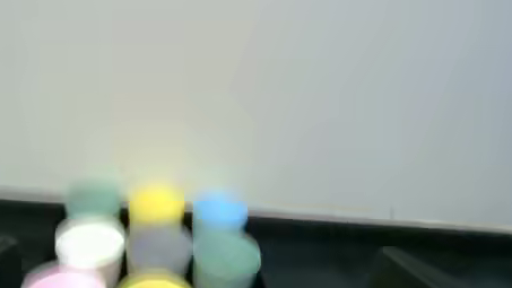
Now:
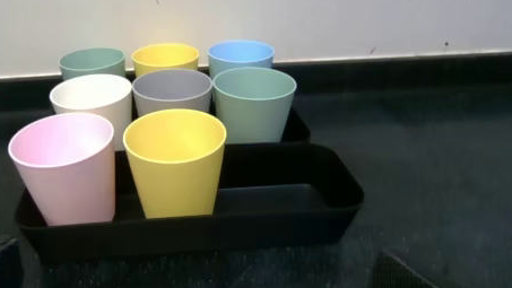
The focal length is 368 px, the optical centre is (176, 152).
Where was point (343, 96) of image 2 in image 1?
[305, 247]
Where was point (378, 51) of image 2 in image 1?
[336, 213]
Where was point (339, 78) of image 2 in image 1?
[302, 233]
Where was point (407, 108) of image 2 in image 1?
[358, 269]
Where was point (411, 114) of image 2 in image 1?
[361, 276]
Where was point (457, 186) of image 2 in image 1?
out of view
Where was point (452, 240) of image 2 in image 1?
out of view
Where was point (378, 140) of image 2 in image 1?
out of view
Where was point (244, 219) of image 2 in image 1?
out of view
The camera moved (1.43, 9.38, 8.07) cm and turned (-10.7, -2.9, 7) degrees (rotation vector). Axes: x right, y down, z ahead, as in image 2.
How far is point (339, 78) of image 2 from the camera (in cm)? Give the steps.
Same point in image 1: (302, 233)
Lens distortion: small
Corrected for the turn = (302, 233) rotated by (10.7, 2.9, -7) degrees = (325, 147)
Parallax in y = 147 - 78 = 69 px
Pixels from centre = 147 - 152 = -5 px
Depth = (focal length * move down - pixels from centre * move ahead) / parallax = (368 * 9.38 - (-5) * 8.07) / 69 = (3451.84 - (-40.35)) / 69 = 3492.19 / 69 = 50.6 cm
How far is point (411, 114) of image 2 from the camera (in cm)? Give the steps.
Same point in image 1: (361, 276)
Lens distortion: small
Corrected for the turn = (361, 276) rotated by (10.7, 2.9, -7) degrees = (387, 182)
Parallax in y = 182 - 114 = 68 px
Pixels from centre = 182 - 152 = 30 px
Depth = (focal length * move down - pixels from centre * move ahead) / parallax = (368 * 9.38 - 30 * 8.07) / 68 = (3451.84 - 242.1) / 68 = 3209.74 / 68 = 47.2 cm
